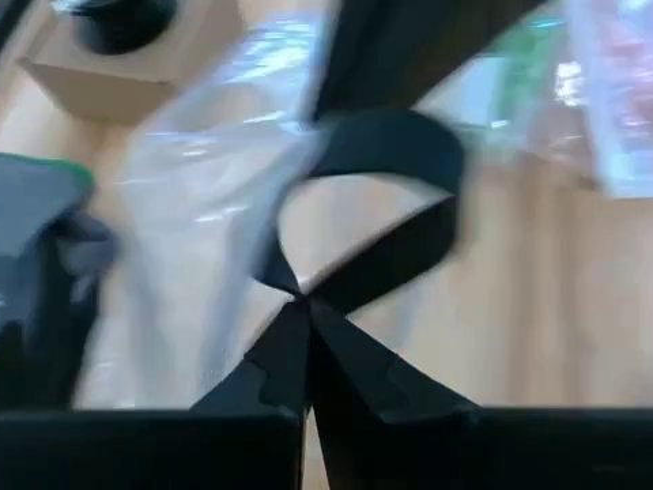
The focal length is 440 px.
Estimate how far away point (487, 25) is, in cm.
7.8
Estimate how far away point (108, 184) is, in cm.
28.9
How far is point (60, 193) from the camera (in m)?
0.265
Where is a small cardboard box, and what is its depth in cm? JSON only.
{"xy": [109, 89], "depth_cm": 27.1}
